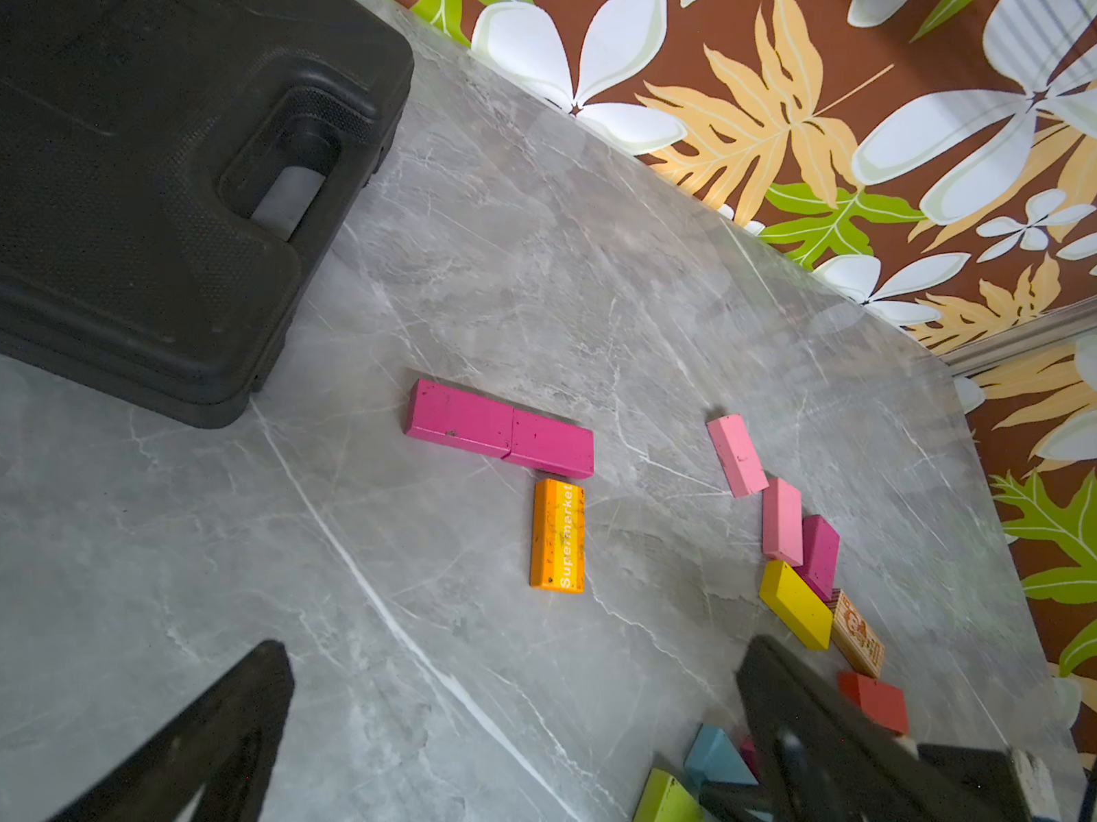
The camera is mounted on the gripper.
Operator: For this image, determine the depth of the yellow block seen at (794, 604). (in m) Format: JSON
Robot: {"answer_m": 0.342}
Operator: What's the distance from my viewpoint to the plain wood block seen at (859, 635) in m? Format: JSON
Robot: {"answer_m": 0.366}
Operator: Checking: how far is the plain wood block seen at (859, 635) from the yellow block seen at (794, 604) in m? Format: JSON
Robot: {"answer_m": 0.078}
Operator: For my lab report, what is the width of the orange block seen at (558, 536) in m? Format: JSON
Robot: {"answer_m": 0.032}
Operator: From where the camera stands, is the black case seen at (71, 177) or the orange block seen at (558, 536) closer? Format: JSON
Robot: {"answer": "black case"}
